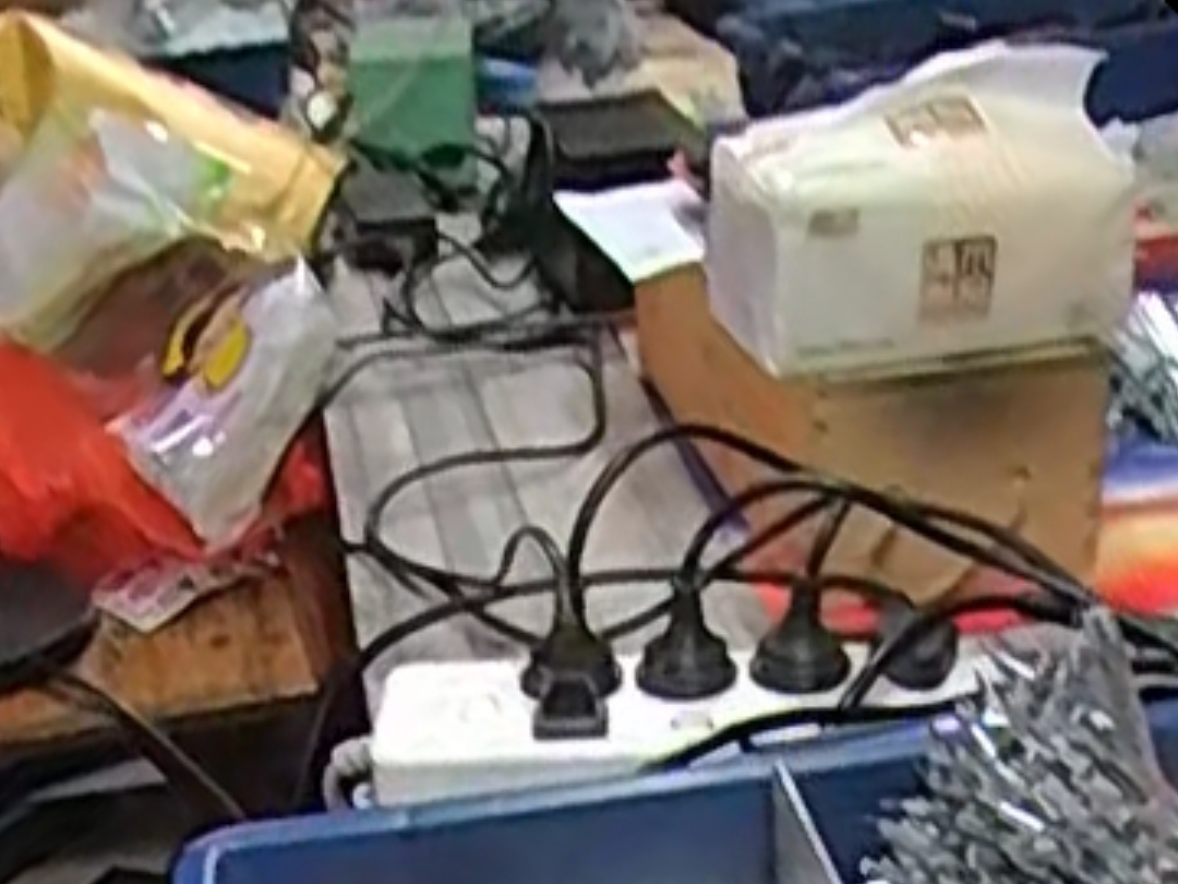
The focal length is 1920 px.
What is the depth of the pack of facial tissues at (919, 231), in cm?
75.8
